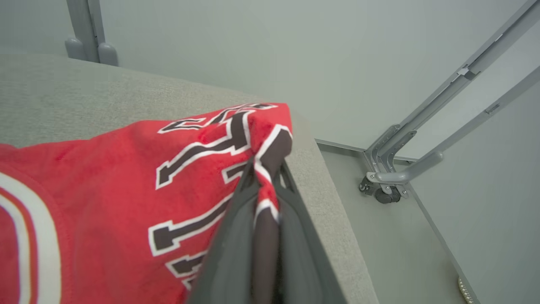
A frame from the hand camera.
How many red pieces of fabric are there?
Just one
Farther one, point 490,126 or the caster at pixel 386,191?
The caster at pixel 386,191
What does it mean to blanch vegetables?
Boil briefly, then chill quickly
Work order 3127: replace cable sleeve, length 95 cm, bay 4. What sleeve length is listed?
The work order lists a sleeve length of 95 cm.
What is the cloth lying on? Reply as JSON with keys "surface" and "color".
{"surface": "table", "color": "grey"}
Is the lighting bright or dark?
The scene is brightly and fairly evenly lit.
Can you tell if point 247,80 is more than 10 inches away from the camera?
Yes
